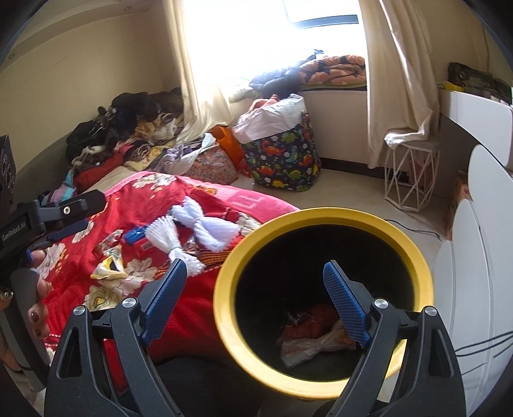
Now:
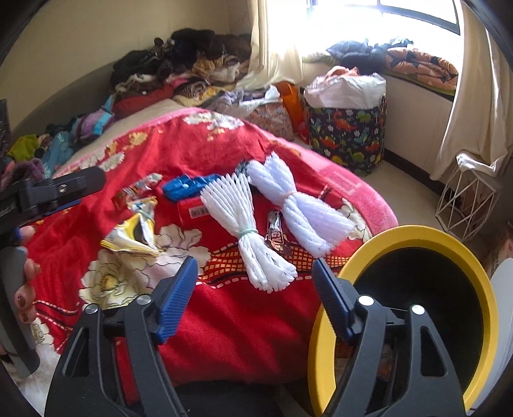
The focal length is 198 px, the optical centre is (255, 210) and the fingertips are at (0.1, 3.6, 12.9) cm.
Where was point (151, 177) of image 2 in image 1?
[115, 232]
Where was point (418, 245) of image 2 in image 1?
[304, 225]
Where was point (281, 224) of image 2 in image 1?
[194, 239]
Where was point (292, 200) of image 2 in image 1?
[199, 223]
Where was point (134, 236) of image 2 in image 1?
[110, 268]
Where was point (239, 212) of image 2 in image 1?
[168, 238]
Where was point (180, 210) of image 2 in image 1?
[136, 247]
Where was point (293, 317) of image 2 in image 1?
[208, 293]
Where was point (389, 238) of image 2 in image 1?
[270, 227]
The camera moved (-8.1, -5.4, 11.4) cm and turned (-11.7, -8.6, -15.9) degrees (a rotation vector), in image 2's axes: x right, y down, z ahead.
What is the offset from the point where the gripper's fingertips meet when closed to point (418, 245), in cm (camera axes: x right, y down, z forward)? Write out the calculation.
Same point in image 1: (304, 225)
Lens distortion: too large to triangulate
Depth by eye ≈ 18.0 cm
Right of the camera ≈ 20.3 cm
Down from the camera ≈ 4.4 cm
From the fingertips = (right, down, depth) − fingertips = (20.3, 4.4, 18.0) − (0.1, 3.6, 12.9) = (20.2, 0.8, 5.1) cm
Would the fingertips close on that exact spot? no
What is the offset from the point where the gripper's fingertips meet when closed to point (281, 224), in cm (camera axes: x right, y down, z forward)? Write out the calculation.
Same point in image 1: (194, 239)
Lens distortion: too large to triangulate
Depth by eye ≈ 21.3 cm
Right of the camera = (x − centre x) × depth / focal length = (281 − 255) × 21.3 / 198 = 2.8 cm
Down from the camera = (y − centre y) × depth / focal length = (224 − 210) × 21.3 / 198 = 1.5 cm
From the fingertips = (right, down, depth) − fingertips = (2.8, 1.5, 21.3) − (0.1, 3.6, 12.9) = (2.7, -2.1, 8.4) cm
Would the fingertips close on that exact spot? no
